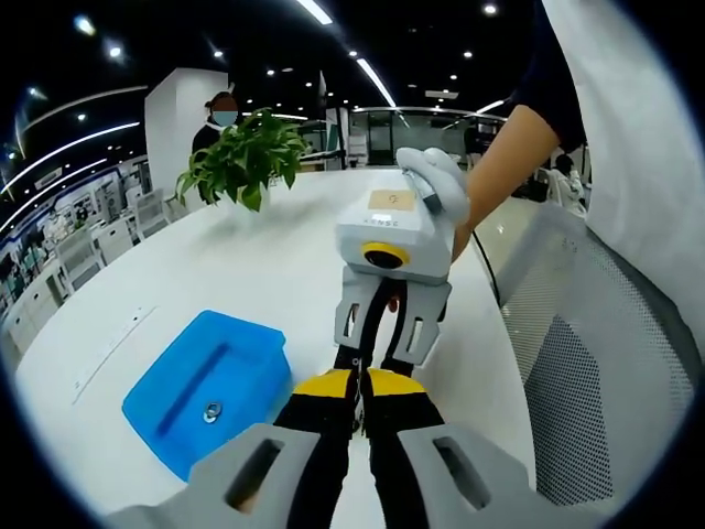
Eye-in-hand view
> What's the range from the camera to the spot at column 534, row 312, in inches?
About 9.8 inches.
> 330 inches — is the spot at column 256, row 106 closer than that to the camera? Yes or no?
Yes
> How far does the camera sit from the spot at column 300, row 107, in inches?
Depth: 170.8 inches.
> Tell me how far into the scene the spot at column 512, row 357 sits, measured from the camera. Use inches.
Roughly 8.2 inches.
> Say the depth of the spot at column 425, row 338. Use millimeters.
About 152 millimeters.
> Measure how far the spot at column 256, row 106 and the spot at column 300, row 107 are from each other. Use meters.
I get 1.048 meters.
